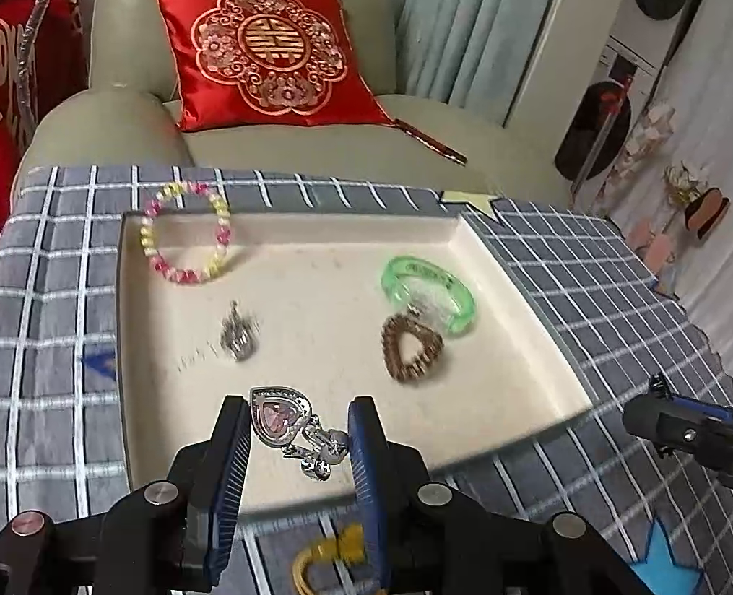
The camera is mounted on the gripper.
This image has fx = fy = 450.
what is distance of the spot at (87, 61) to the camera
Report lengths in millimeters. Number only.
1006
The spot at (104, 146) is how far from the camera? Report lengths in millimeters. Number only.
469
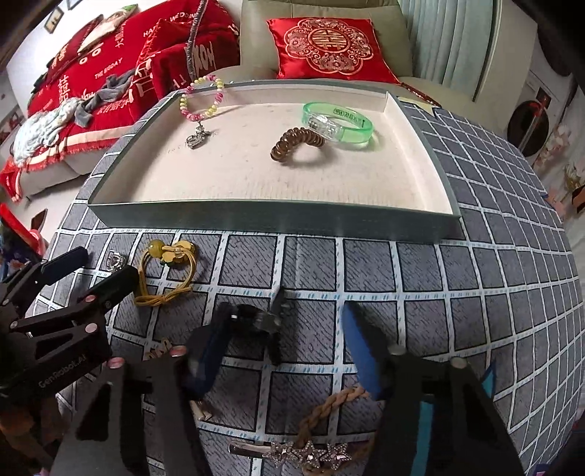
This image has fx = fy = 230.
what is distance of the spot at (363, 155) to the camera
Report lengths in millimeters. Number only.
191
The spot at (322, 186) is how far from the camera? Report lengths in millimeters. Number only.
169
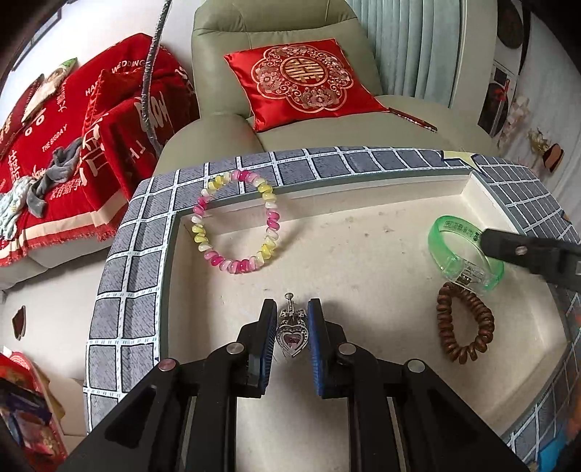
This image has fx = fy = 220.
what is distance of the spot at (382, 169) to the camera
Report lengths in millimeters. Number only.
232
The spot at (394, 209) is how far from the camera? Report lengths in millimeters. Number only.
184
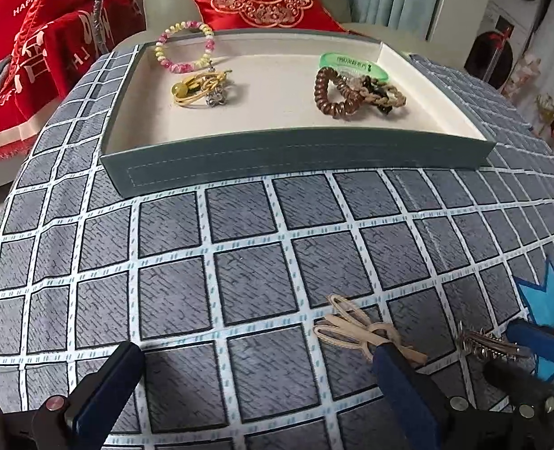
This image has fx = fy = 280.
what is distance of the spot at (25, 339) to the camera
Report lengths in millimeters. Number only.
95
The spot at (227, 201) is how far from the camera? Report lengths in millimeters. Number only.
153
